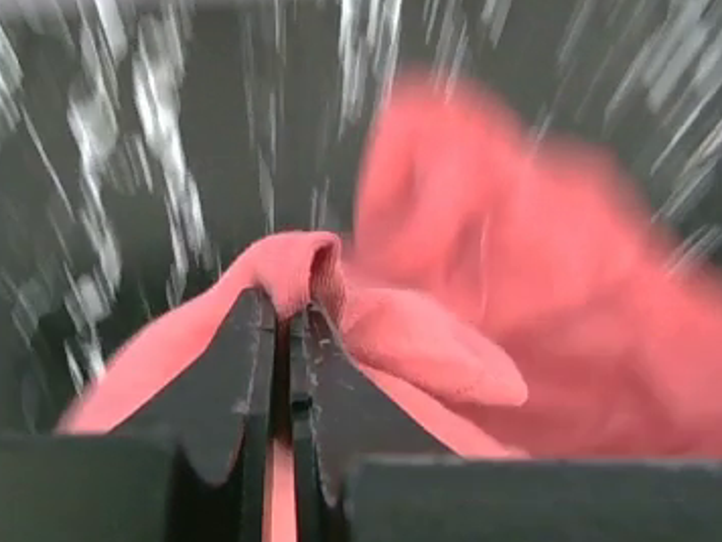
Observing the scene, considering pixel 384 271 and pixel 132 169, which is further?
pixel 132 169

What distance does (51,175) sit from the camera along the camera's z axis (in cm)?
43.8

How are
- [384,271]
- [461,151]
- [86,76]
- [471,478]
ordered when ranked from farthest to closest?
[86,76]
[461,151]
[384,271]
[471,478]

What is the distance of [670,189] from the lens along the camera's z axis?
447 millimetres

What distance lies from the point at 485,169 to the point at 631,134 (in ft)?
0.353

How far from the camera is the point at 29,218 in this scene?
1.425 feet

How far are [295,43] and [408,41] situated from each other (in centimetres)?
6.6

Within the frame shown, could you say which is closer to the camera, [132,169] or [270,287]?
[270,287]

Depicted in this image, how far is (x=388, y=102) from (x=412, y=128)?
0.071 feet

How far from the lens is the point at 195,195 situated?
439mm

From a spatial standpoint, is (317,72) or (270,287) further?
(317,72)

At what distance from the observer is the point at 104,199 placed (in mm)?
437

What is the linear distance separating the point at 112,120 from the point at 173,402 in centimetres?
38.7

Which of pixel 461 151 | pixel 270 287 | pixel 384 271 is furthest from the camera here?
pixel 461 151

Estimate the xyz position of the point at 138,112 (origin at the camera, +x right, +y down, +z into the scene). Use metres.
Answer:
(-0.129, -0.092, 0.445)

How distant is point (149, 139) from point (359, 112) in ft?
0.400

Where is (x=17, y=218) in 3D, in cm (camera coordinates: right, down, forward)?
(-19.6, -3.0, 43.4)

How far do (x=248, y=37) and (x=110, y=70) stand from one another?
83 millimetres

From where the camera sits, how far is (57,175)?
1.437 ft

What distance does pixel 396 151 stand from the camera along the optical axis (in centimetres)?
43.9

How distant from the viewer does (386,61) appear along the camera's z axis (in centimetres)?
45.3

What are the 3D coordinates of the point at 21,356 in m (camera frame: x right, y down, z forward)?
(-0.187, 0.047, 0.424)

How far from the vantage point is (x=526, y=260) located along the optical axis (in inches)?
13.94
